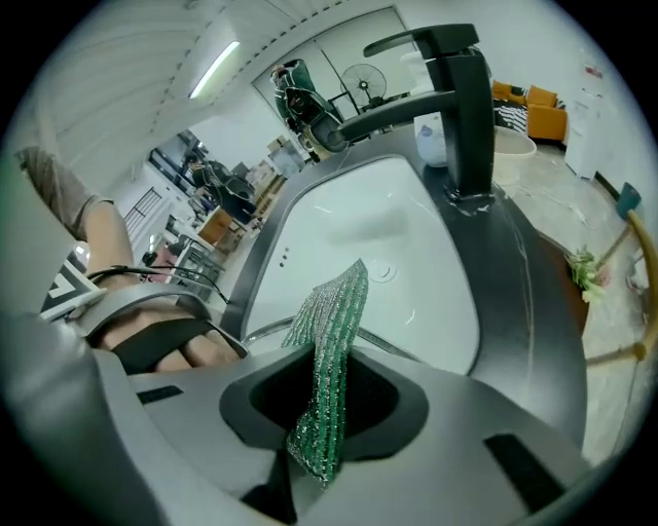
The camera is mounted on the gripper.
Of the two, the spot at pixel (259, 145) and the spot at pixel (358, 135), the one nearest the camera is the spot at pixel (358, 135).
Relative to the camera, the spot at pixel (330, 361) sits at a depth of 8.2 cm.
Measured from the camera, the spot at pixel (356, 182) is 33.2 cm away.
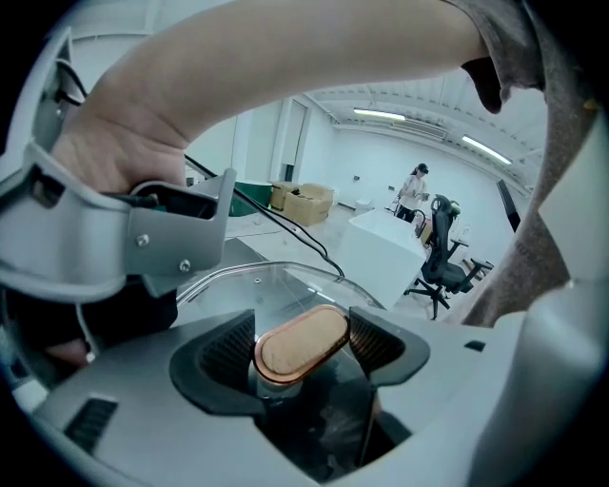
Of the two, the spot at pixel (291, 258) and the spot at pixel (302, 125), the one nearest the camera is the spot at pixel (291, 258).
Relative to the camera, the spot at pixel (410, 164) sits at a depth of 323.7 cm.
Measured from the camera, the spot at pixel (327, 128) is 376.4 cm away.
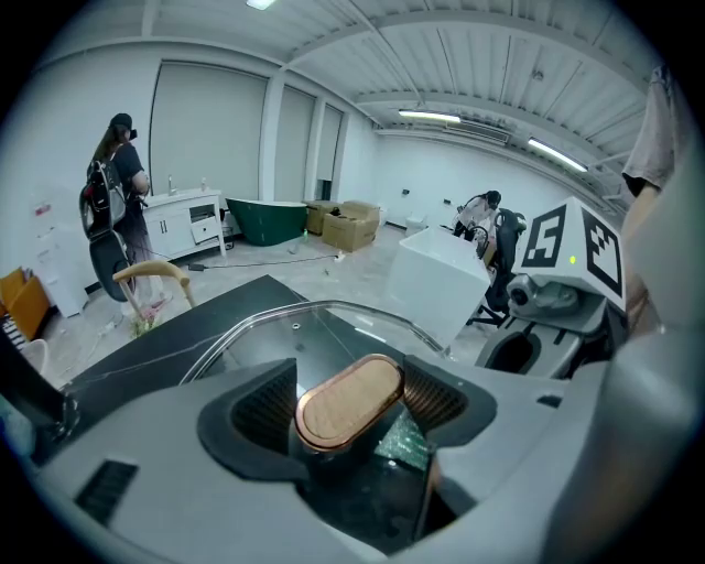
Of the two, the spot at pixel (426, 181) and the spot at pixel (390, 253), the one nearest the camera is the spot at pixel (390, 253).
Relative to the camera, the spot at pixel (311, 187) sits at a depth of 301.7 cm.
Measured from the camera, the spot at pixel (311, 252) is 222.8 cm away.
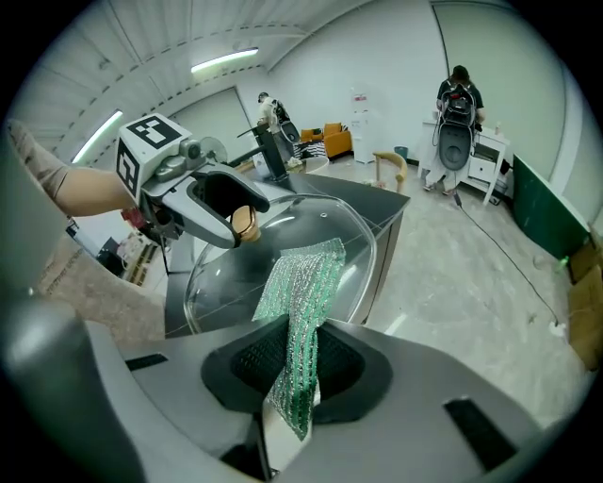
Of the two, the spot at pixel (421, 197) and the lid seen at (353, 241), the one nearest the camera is the lid seen at (353, 241).
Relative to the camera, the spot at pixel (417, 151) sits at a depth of 162.8 cm.
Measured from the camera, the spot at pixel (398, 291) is 78.3 cm away.
